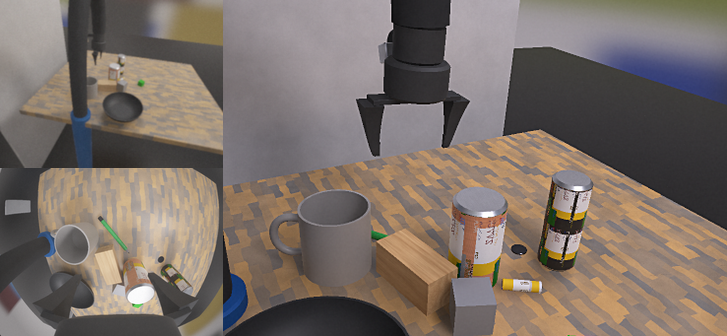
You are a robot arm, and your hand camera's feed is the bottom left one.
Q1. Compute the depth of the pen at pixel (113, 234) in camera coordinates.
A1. The pen at pixel (113, 234) sits 9.2 inches from the camera.

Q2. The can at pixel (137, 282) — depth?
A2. The z-distance from the camera to the can at pixel (137, 282) is 6.5 inches.

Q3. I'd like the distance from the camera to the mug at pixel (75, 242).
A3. The z-distance from the camera to the mug at pixel (75, 242) is 10.1 inches.

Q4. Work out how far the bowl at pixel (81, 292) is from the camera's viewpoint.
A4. From the viewpoint of this photo, the bowl at pixel (81, 292) is 13.1 inches away.

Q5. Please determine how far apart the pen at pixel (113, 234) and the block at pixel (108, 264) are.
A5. A straight line from the pen at pixel (113, 234) to the block at pixel (108, 264) would be 3.2 inches long.

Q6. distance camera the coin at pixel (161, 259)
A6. The coin at pixel (161, 259) appears at a camera distance of 10.3 inches.

